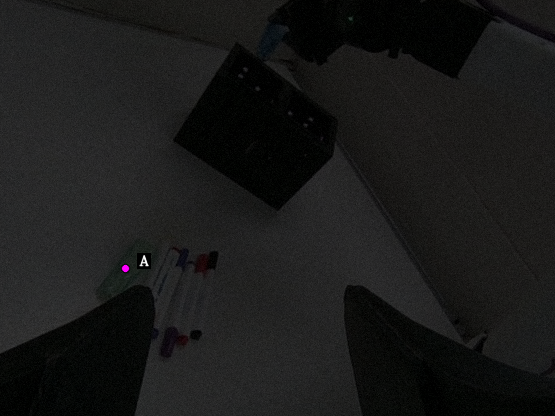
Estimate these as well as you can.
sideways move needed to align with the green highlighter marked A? 137 mm left, roughly.
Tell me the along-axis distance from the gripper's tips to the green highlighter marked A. 192 mm from the fingertips.
